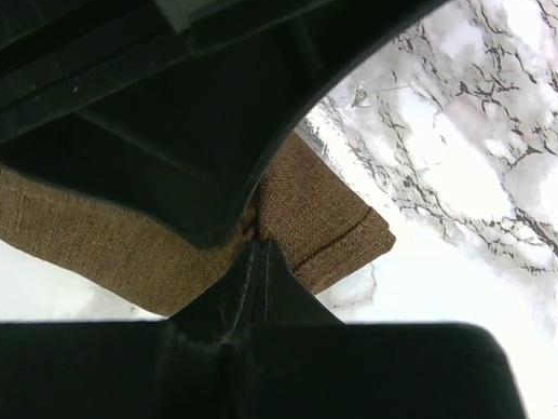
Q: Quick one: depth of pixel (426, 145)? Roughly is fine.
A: 7 in.
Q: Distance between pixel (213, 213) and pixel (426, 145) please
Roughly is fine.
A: 4 in.
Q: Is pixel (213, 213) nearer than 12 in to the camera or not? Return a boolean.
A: True
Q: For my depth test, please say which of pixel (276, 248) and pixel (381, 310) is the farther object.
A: Pixel (381, 310).
